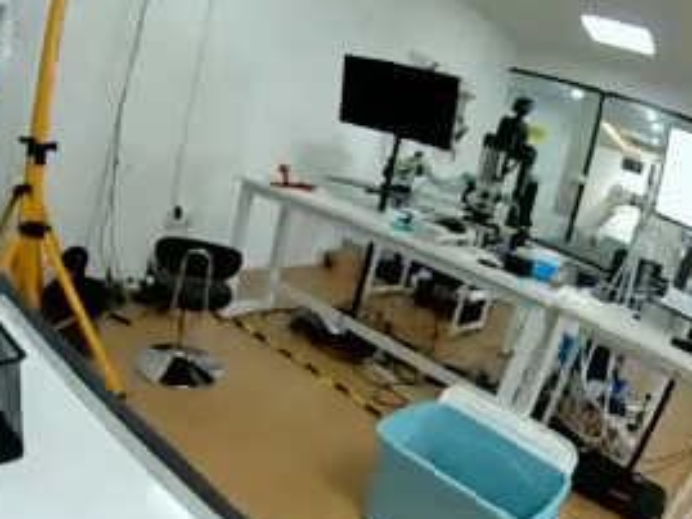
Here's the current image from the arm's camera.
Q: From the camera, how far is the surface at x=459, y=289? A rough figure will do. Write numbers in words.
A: three hundred fifty-two centimetres
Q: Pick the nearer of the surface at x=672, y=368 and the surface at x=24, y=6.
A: the surface at x=672, y=368
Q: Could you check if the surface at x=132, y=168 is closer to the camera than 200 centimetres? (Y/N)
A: N
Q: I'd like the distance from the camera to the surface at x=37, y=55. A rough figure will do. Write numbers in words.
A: two hundred four centimetres
